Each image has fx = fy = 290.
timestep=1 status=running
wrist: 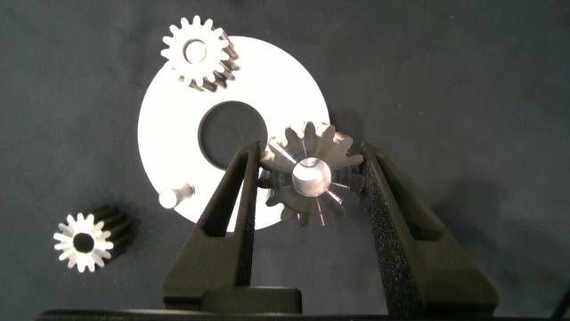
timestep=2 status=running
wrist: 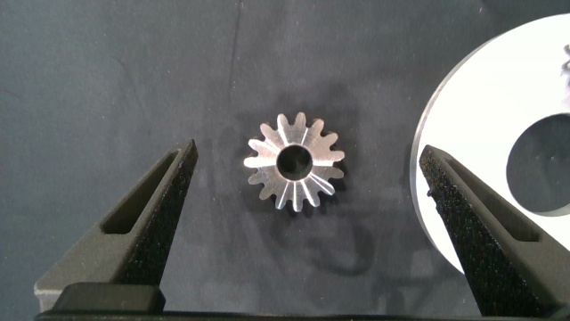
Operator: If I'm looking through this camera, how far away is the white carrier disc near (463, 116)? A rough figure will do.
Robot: 13 cm
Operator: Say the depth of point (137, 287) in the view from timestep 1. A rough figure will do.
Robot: 23 cm
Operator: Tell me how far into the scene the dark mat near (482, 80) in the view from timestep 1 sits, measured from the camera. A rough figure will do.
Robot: 20 cm
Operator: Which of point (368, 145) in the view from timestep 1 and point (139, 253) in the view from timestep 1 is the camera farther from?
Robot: Point (139, 253) in the view from timestep 1
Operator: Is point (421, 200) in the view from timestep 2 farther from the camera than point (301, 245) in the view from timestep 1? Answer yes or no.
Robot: No
